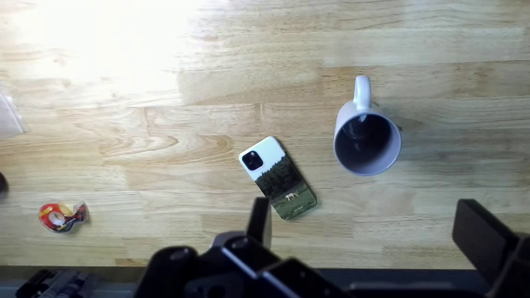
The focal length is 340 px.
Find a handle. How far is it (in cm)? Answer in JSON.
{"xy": [362, 98], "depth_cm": 42.7}
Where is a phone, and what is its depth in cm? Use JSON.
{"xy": [266, 162], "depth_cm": 57.6}
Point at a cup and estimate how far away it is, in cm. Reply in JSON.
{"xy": [366, 132], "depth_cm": 54.2}
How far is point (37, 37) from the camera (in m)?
0.532
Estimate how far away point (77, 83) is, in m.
0.556
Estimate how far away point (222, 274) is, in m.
0.111
